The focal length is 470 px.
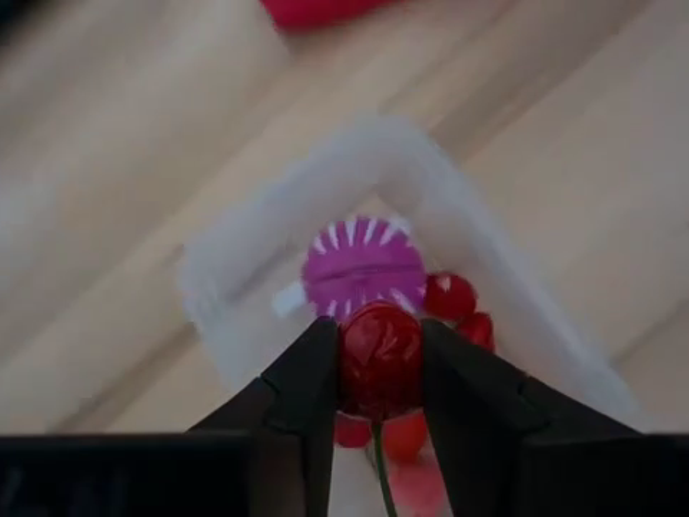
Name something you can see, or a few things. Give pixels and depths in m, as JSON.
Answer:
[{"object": "small round red cherry", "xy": [381, 356], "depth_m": 0.093}]

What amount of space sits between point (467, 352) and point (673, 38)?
242 millimetres

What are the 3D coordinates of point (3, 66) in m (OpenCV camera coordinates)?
(-0.228, -0.128, 0.304)

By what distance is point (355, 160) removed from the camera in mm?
252

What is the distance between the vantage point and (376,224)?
20.6cm

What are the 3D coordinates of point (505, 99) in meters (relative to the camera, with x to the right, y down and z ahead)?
(0.084, -0.083, 0.244)

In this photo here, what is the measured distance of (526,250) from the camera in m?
0.229

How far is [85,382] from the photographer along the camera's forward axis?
256mm

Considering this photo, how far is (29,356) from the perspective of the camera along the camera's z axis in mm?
265

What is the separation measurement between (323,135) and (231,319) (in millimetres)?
112

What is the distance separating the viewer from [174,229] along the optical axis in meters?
0.263

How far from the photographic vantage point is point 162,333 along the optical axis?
0.832ft

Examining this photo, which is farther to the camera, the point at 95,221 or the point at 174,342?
the point at 95,221

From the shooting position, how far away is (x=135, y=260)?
264 millimetres

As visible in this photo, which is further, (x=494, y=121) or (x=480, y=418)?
(x=494, y=121)

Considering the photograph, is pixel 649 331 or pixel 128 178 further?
pixel 128 178

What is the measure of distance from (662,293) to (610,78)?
0.361 feet

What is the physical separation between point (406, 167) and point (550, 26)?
10.6 centimetres
